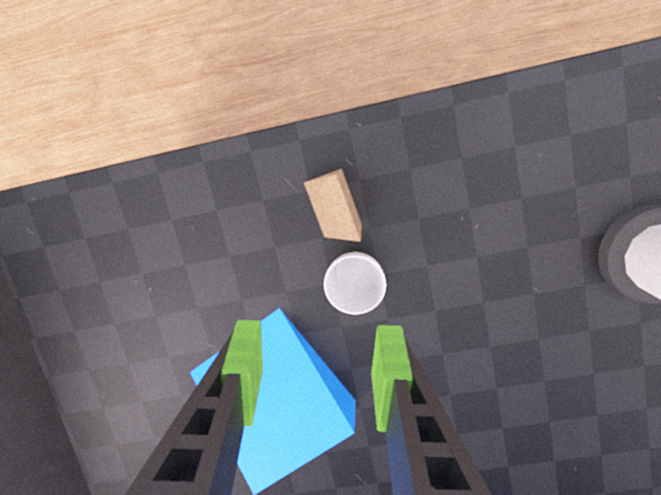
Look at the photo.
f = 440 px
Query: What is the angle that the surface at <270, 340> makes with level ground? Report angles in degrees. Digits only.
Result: 23
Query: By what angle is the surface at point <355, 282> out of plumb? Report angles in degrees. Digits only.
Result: 90
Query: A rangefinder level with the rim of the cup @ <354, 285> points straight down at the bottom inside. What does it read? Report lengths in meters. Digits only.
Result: 0.035
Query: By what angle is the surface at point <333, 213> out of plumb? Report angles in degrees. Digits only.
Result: 27
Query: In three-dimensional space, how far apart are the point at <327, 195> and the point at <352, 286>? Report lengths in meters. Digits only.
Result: 0.106
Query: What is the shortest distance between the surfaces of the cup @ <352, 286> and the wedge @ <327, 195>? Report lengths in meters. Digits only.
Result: 0.017
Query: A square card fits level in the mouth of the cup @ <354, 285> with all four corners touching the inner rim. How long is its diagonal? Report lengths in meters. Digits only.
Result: 0.053
